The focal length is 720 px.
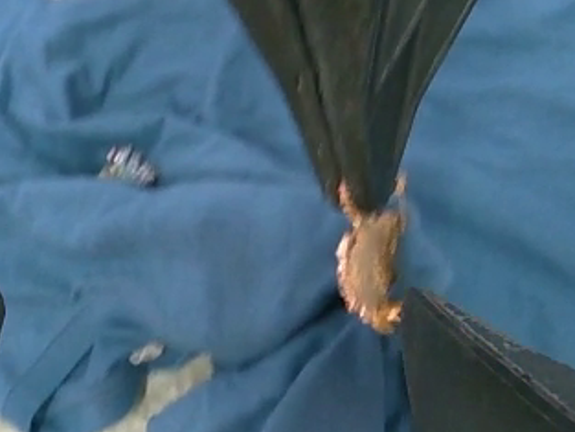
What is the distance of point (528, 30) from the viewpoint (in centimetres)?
40.4

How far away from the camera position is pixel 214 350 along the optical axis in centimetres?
31.3

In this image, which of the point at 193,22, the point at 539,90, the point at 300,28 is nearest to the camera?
the point at 300,28

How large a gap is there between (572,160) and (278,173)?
0.497ft

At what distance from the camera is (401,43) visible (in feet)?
0.54

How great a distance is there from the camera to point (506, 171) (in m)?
0.38

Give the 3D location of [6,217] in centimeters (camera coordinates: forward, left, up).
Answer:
(38.4, 15.5, -0.1)

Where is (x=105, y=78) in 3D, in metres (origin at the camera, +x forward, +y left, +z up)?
(0.420, 0.108, 0.082)

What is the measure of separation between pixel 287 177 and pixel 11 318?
0.564 feet

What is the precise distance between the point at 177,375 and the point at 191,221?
4.14 inches

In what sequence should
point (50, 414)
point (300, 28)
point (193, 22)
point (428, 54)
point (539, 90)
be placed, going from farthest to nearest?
1. point (193, 22)
2. point (539, 90)
3. point (50, 414)
4. point (428, 54)
5. point (300, 28)

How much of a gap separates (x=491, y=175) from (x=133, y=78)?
8.28 inches

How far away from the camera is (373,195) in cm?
18.2

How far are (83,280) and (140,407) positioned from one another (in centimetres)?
7.3

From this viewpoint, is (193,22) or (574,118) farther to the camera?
(193,22)

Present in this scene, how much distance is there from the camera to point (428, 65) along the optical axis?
182 millimetres

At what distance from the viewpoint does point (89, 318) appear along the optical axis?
374 millimetres

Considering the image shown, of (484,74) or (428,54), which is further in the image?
(484,74)

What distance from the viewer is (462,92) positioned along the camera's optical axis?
15.69 inches

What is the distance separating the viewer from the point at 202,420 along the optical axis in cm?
30.0

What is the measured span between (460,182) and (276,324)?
141 millimetres

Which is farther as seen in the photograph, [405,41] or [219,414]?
[219,414]

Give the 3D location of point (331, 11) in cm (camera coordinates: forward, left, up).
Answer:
(14.1, -0.8, 4.0)
